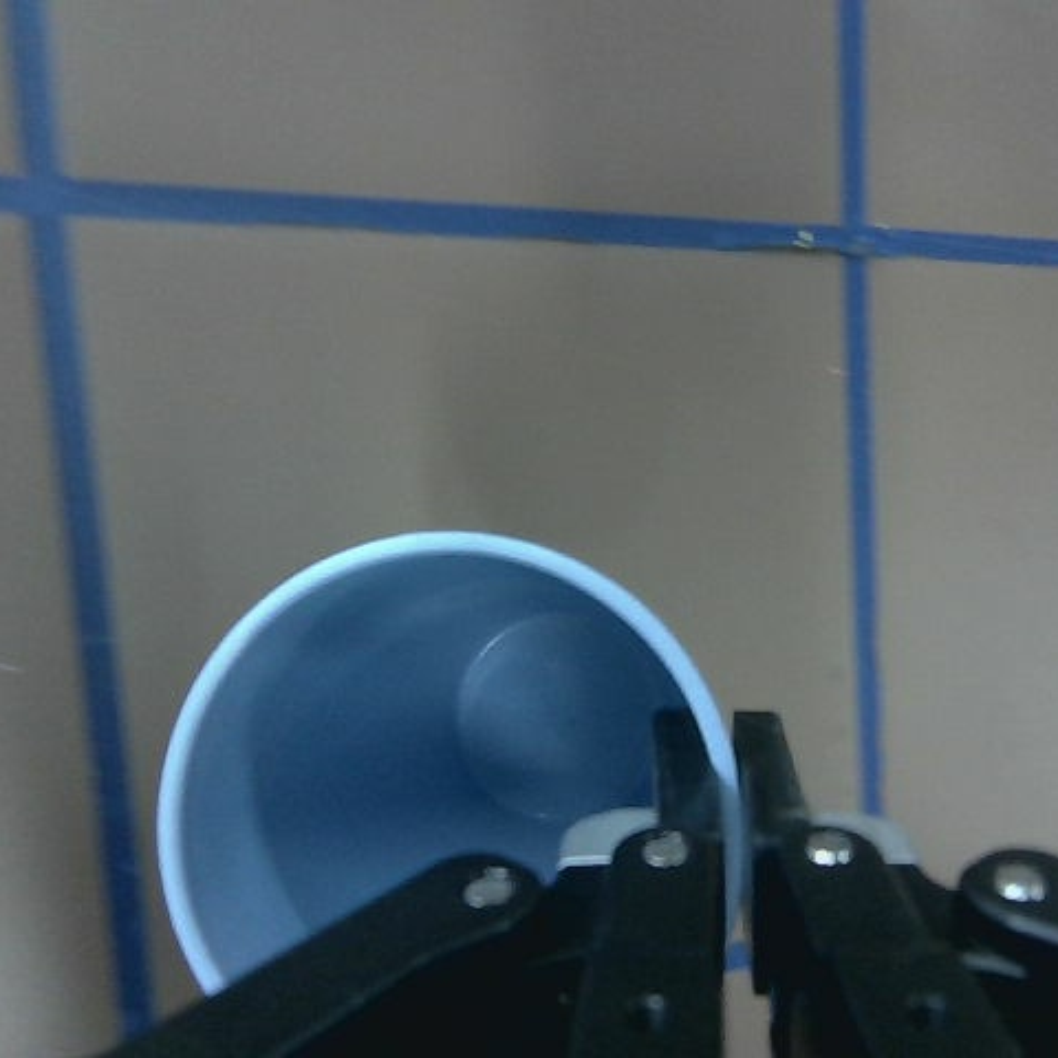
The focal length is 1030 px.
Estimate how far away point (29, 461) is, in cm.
25.9
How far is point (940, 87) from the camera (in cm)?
35.9
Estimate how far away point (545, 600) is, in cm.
23.4
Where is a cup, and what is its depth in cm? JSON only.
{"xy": [439, 695], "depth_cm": 22.5}
